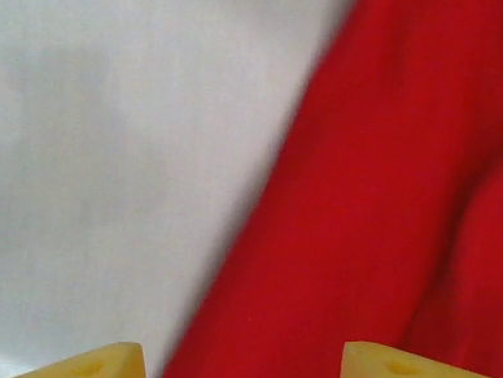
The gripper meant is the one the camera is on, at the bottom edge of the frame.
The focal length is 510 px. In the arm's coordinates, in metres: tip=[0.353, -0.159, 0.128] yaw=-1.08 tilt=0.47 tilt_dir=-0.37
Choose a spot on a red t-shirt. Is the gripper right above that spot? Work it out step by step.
Red t-shirt: pixel (402, 189)
Where the gripper would land: (137, 228)
Error right in the image: about 0.112 m
Error up in the image: about 0.009 m
Image right, in the arm's axes = (cos(yaw), sin(yaw)) = (cos(-1.08), sin(-1.08)) = (0.471, -0.882)
Image up, in the arm's axes = (-sin(yaw), cos(yaw)) = (0.882, 0.471)
Move = error right * image right + error up * image up = 0.112 * (0.471, -0.882) + 0.009 * (0.882, 0.471) = (0.061, -0.095) m
Target = tip + move = (0.353, -0.159) + (0.061, -0.095) = (0.414, -0.254) m
Length of the move = sqrt(0.061^2 + (-0.095)^2) = 0.113 m
Lined up (within 0.02 m)? 0.113 >= 0.02, so no
